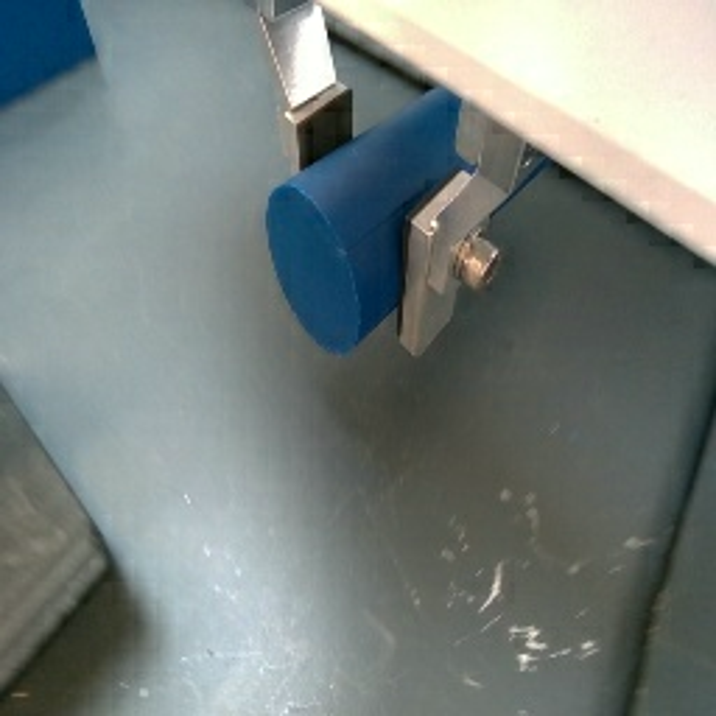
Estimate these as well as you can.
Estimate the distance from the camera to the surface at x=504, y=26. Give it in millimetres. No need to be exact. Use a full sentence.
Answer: The surface at x=504, y=26 is at a depth of 65 millimeters.
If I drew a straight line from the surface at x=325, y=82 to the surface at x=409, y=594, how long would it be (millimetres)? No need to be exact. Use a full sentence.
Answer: As the crow flies, the surface at x=325, y=82 to the surface at x=409, y=594 is 123 millimeters.
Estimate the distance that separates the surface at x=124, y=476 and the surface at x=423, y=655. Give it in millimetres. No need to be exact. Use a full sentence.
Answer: Between the surface at x=124, y=476 and the surface at x=423, y=655, the distance is 110 millimeters.
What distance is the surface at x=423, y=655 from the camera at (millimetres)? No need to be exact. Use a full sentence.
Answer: From the viewpoint of this photo, the surface at x=423, y=655 is 129 millimeters away.
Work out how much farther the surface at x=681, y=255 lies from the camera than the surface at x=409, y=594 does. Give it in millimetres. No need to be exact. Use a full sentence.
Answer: The front-to-back separation from the surface at x=409, y=594 back to the surface at x=681, y=255 is 76 millimeters.
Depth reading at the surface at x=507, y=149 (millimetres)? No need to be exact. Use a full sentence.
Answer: Looking through the camera, the surface at x=507, y=149 is about 93 millimeters away.
